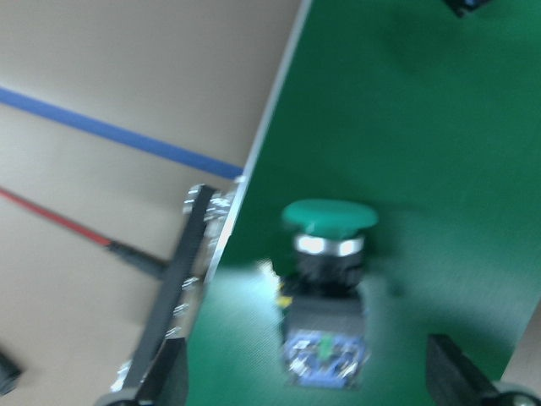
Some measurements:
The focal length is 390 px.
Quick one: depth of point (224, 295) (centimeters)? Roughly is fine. Roughly 19 cm from the viewpoint.
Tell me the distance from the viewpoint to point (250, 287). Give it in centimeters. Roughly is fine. Point (250, 287) sits about 19 cm away.
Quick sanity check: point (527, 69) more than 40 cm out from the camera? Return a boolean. false
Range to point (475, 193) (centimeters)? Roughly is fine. The depth is 18 cm.
